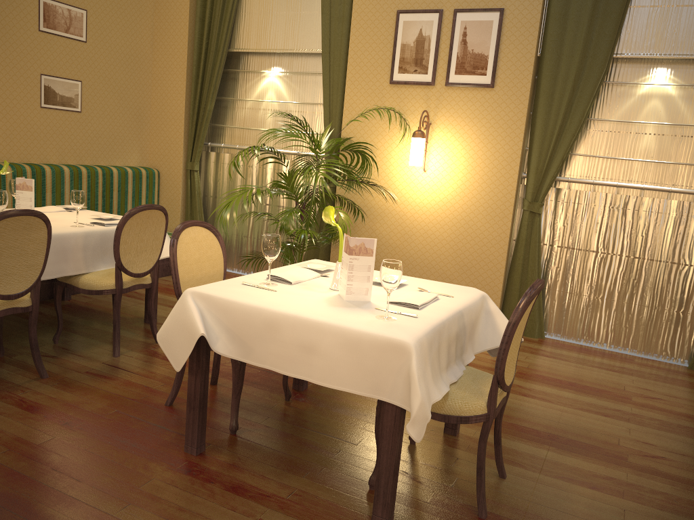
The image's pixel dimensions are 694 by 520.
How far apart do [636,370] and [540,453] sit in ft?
6.10

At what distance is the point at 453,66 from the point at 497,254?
5.31ft

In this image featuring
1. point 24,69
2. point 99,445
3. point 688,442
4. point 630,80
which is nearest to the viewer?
point 99,445

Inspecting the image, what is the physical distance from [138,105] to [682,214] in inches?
207

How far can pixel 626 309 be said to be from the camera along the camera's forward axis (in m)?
4.83

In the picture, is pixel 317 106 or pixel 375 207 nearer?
pixel 375 207

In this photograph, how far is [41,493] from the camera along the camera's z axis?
7.47 ft

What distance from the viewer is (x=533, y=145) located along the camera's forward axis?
4.87m

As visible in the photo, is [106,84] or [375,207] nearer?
[375,207]

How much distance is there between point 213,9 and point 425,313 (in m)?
4.84

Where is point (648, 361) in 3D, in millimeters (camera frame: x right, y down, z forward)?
(2349, 790, 4686)

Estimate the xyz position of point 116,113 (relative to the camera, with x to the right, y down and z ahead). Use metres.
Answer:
(-2.36, -1.50, 6.14)

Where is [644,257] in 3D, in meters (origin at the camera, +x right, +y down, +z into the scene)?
(2.34, -0.02, 4.74)

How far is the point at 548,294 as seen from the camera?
508cm

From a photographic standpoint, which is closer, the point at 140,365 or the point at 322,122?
the point at 140,365

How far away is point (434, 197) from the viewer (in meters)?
5.25

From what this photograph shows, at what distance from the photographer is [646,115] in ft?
15.3

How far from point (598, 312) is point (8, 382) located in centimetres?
424

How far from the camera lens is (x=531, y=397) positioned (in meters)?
3.71

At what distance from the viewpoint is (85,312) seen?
15.0 ft

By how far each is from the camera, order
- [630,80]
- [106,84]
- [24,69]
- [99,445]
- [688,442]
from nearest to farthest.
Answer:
[99,445] → [688,442] → [630,80] → [24,69] → [106,84]

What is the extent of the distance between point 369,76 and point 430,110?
0.67m

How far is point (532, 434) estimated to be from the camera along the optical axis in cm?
319
